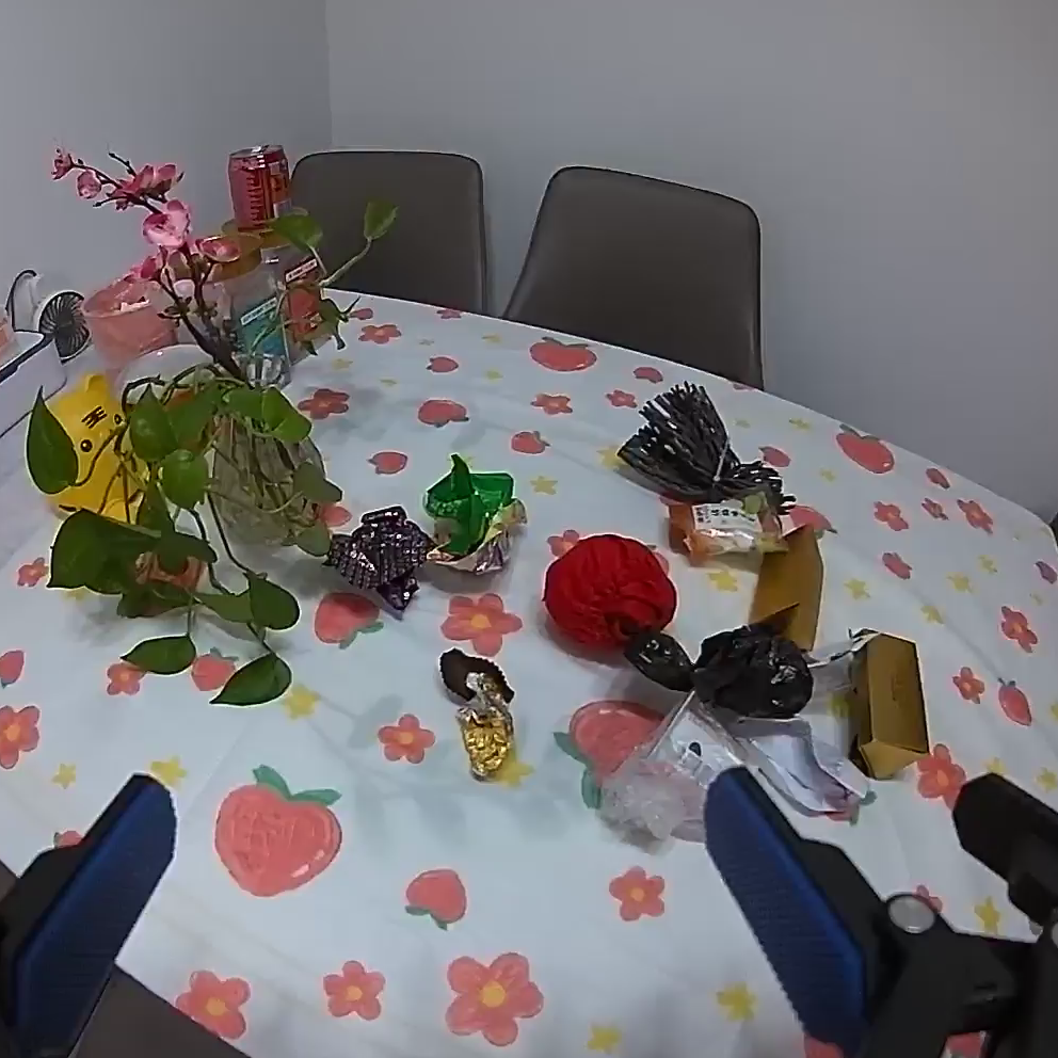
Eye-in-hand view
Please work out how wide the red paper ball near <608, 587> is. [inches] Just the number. 3.1
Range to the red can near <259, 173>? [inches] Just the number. 21.7
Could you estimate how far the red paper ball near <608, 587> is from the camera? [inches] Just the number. 16.0
